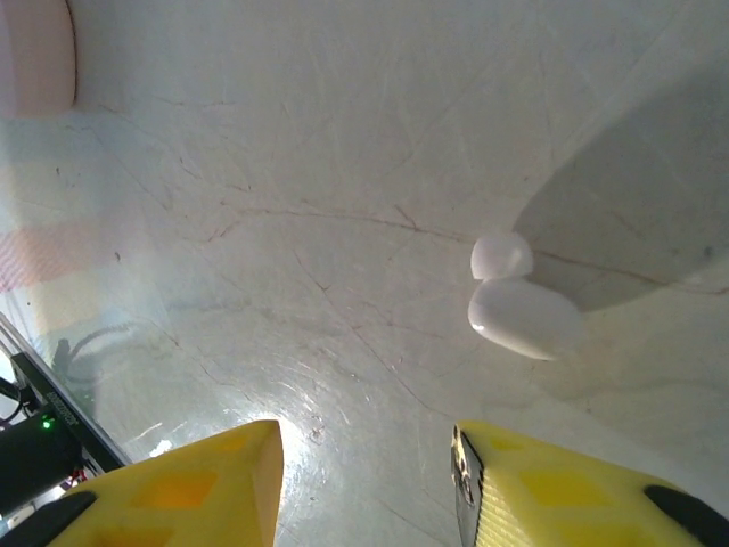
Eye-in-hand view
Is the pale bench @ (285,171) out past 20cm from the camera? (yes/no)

No

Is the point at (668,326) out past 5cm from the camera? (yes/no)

Yes

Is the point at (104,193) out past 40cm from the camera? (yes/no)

No

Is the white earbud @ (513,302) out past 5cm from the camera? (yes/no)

Yes

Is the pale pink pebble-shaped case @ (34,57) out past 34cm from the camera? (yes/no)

No

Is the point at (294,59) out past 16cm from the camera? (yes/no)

No

